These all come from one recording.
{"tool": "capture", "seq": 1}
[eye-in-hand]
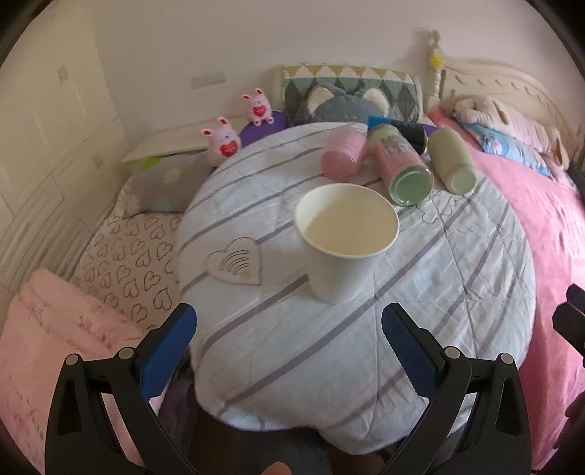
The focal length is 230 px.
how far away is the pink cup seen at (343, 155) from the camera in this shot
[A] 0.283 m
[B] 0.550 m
A
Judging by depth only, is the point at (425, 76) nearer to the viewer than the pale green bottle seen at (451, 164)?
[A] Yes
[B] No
B
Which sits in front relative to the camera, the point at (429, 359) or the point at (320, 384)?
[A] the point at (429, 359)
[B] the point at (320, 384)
A
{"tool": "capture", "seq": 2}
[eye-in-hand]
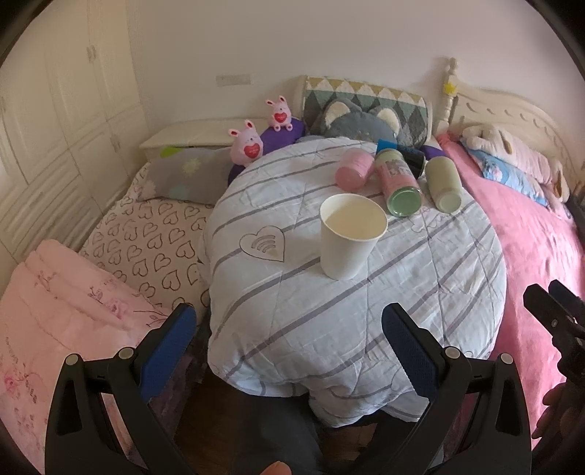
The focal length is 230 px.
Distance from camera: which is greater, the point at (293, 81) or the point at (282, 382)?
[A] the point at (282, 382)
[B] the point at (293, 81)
B
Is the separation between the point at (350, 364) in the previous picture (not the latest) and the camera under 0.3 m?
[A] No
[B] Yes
B
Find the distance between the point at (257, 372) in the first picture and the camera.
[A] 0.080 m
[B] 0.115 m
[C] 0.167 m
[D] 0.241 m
C
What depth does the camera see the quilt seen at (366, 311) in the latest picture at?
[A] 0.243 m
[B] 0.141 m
A
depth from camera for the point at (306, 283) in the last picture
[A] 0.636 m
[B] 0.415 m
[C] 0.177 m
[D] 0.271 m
D
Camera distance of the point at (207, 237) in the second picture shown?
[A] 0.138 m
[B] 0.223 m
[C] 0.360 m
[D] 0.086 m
C
